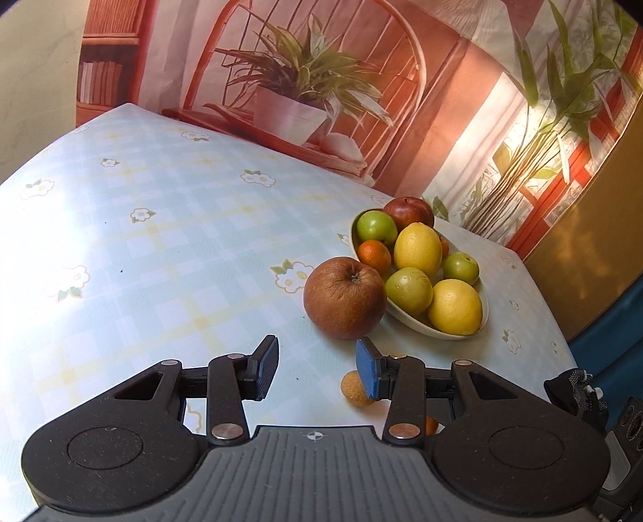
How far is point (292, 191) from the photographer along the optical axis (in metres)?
0.38

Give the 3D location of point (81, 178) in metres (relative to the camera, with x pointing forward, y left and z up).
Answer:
(0.249, 0.259, 0.103)

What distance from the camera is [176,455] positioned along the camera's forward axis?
0.05 metres

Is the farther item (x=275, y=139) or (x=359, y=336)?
(x=275, y=139)

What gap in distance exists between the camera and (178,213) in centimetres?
27.2

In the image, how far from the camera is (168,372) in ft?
0.28

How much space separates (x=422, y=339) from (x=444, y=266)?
11.6 cm

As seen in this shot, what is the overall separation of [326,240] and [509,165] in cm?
49.8

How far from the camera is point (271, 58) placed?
427 millimetres

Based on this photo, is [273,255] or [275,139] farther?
[275,139]

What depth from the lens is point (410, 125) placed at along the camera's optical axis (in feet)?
1.64

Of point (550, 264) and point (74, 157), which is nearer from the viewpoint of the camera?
point (74, 157)

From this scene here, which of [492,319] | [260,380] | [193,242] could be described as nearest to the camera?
[260,380]

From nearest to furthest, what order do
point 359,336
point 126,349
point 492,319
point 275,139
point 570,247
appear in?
point 126,349 → point 359,336 → point 492,319 → point 275,139 → point 570,247

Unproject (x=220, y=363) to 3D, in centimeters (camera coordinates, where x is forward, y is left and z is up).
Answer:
(9.5, 3.1, -3.1)

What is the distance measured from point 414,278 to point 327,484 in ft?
0.78

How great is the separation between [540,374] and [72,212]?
599 millimetres

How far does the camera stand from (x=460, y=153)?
53.2 cm

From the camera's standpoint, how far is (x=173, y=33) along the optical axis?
379 mm

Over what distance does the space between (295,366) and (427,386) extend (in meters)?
0.14

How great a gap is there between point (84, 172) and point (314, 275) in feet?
0.94

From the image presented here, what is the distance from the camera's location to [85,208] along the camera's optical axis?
8.91 inches

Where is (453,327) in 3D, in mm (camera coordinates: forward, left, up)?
(262, -133, -54)
